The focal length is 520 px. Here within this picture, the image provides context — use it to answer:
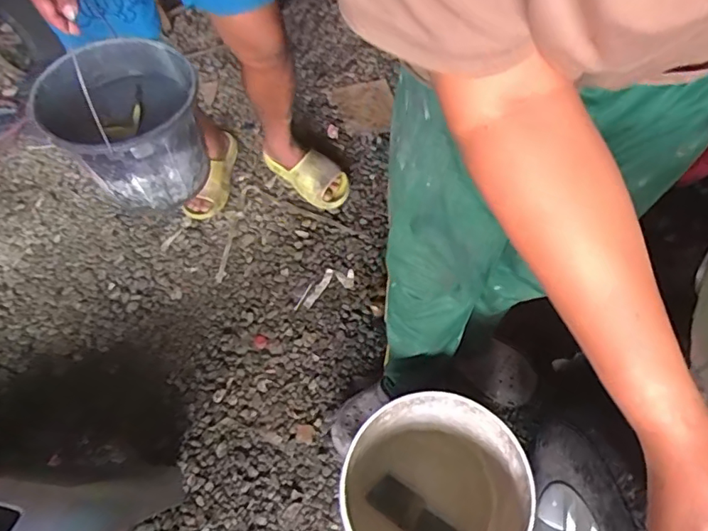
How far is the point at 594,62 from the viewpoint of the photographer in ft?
1.020

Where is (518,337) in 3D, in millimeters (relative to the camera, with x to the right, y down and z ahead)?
(344, 150, 1073)

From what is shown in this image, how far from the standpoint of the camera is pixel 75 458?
1082mm

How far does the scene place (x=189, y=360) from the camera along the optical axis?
116.7 cm

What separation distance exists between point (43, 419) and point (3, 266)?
39.9cm

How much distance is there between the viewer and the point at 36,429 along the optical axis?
105.7 centimetres

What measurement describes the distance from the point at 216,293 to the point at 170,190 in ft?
1.109

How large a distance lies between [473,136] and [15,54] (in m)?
1.649

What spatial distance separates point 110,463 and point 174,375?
204mm

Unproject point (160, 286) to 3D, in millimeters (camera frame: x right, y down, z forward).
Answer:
(-453, 49, 1248)

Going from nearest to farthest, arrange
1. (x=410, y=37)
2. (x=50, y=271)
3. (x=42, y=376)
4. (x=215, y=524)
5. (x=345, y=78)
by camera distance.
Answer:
(x=410, y=37) < (x=215, y=524) < (x=42, y=376) < (x=50, y=271) < (x=345, y=78)

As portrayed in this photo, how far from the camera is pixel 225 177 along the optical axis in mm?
1355

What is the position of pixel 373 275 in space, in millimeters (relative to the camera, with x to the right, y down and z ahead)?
(48, 25, 1266)

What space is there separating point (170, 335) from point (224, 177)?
0.420 meters

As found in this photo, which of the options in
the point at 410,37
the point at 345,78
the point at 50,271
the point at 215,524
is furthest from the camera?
the point at 345,78

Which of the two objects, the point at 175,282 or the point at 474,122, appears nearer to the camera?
the point at 474,122

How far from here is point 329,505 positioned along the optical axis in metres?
1.031

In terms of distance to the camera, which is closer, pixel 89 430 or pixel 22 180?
pixel 89 430

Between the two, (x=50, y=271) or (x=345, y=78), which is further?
(x=345, y=78)

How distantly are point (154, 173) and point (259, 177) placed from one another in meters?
0.516

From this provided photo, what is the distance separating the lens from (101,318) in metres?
1.213

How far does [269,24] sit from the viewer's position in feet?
3.295

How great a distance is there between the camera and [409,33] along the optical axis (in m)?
0.314
